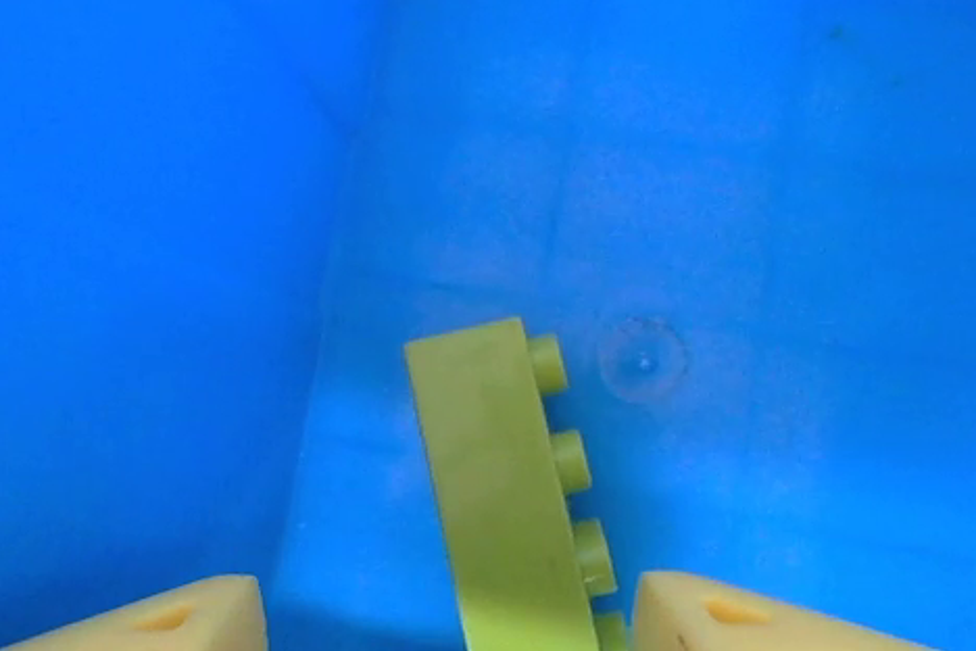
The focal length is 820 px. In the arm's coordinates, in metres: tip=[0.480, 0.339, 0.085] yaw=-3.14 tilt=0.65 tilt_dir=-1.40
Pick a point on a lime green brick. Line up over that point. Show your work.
Lime green brick: at (516, 545)
Going straight down, the gripper lands at: (470, 578)
Error right in the picture: about 0.007 m
Error up in the picture: about 0.005 m
Picture right, in the arm's axes = (cos(yaw), sin(yaw)) = (cos(-3.14), sin(-3.14)) = (-1.000, -0.002)
Picture up, in the arm's axes = (-sin(yaw), cos(yaw)) = (0.002, -1.000)
Move = error right * picture right + error up * picture up = 0.007 * (-1.000, -0.002) + 0.005 * (0.002, -1.000) = (-0.007, -0.005) m
New position = tip + move = (0.480, 0.339) + (-0.007, -0.005) = (0.473, 0.334) m
Length of the move = sqrt((-0.007)^2 + (-0.005)^2) = 0.009 m
Lined up to begin with (within 0.02 m)? 0.009 < 0.02, so yes
